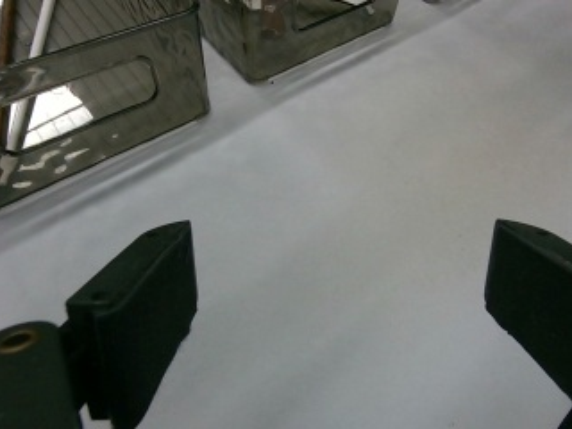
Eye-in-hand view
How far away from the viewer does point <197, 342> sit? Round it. 19 centimetres
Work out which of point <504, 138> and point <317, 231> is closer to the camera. point <317, 231>
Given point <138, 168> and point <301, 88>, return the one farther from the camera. point <301, 88>
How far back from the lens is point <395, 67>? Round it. 30 centimetres
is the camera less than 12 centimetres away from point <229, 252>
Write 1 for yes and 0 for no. 0
